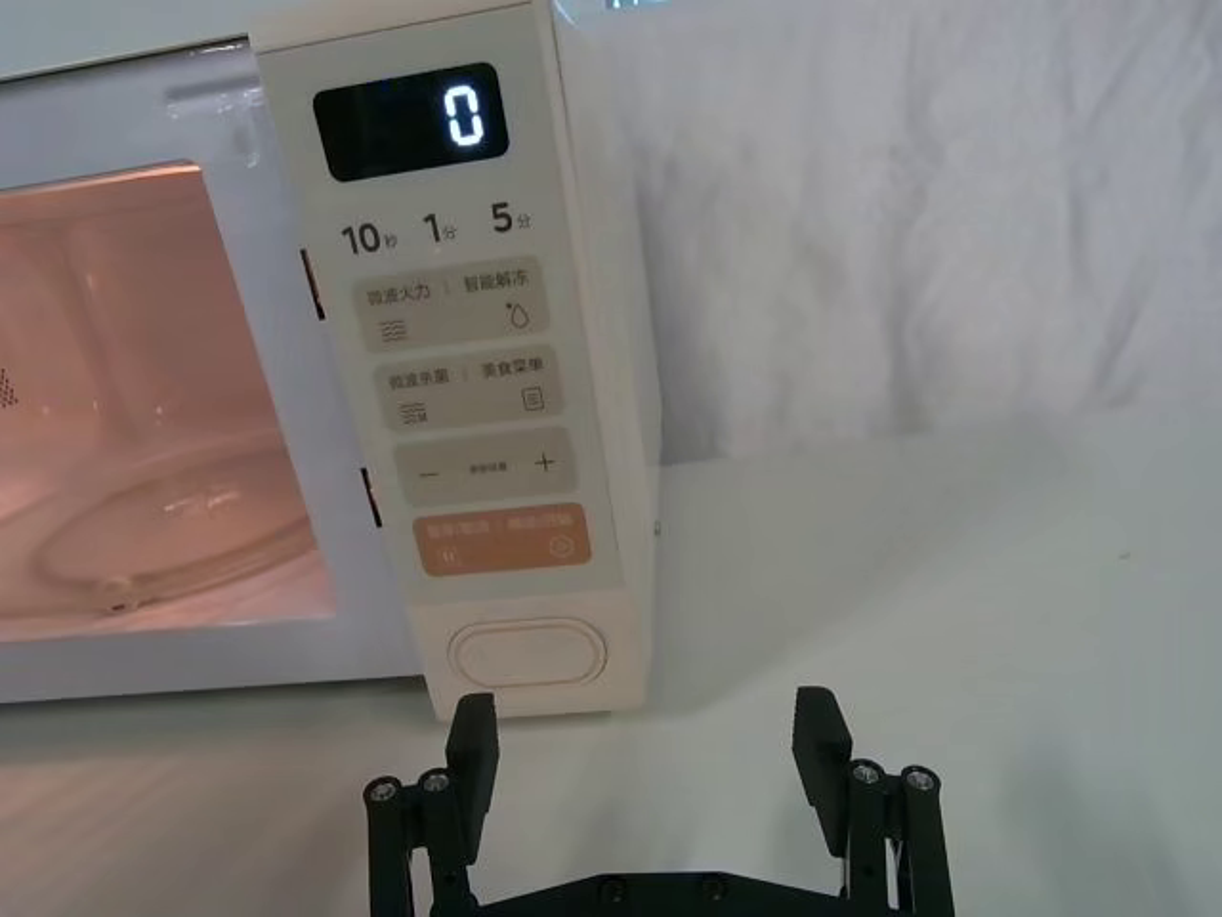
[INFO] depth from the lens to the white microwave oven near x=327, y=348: 240 mm
